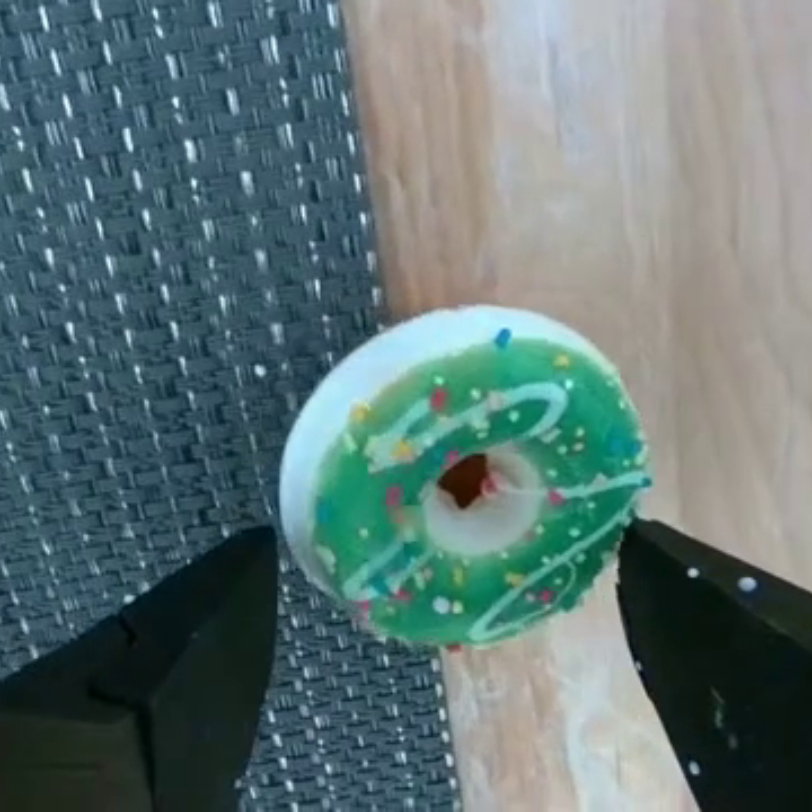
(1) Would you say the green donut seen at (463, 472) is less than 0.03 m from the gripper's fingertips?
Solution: Yes.
